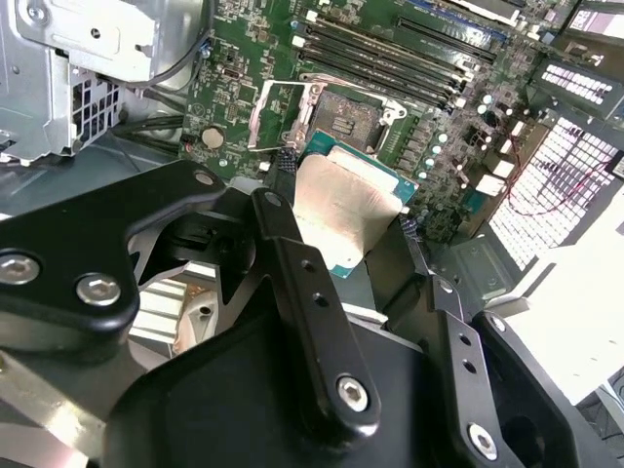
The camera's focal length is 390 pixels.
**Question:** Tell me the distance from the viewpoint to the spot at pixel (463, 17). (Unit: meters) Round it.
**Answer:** Roughly 0.29 m.

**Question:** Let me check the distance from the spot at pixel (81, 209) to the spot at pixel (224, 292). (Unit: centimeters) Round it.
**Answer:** 5 cm

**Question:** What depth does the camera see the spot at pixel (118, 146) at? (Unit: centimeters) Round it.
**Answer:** It's about 37 cm away.

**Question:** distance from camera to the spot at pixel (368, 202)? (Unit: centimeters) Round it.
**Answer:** Around 15 cm.

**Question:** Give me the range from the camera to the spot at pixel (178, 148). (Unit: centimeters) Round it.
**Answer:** It's 39 cm away.

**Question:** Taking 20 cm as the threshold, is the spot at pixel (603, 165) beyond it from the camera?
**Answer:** yep

